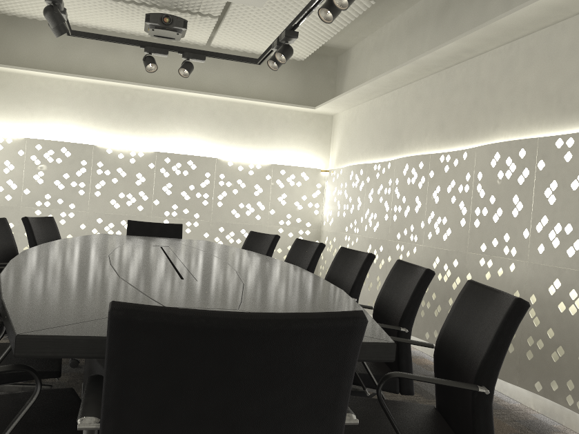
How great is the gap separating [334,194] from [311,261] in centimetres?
289

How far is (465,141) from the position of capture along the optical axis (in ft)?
13.1

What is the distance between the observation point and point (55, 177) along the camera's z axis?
233 inches

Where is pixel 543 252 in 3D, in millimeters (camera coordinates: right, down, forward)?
(1268, 176, 3012)

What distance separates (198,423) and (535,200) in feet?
8.55

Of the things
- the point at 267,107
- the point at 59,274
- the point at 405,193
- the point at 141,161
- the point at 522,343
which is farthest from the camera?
the point at 267,107

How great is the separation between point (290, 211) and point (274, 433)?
5.52 m

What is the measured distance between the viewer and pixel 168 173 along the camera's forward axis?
20.8 feet

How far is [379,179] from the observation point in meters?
5.18

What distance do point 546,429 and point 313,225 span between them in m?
4.00

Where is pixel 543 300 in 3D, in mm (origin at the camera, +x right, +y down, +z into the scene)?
(1259, 414, 2990)

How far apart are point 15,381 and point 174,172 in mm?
4510

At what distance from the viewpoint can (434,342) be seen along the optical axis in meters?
4.07

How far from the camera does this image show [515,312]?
1.41m

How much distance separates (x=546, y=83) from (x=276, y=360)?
2.81 meters

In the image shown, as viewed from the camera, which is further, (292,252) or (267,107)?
(267,107)

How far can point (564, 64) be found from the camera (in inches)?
122

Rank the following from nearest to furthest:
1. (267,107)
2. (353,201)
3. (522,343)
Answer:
(522,343), (353,201), (267,107)

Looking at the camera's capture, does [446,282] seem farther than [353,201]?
No

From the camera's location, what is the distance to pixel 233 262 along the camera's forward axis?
288 cm

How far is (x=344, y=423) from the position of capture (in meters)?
1.07

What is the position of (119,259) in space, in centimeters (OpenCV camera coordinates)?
(-71, 18, 261)

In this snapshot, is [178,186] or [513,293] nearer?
[513,293]
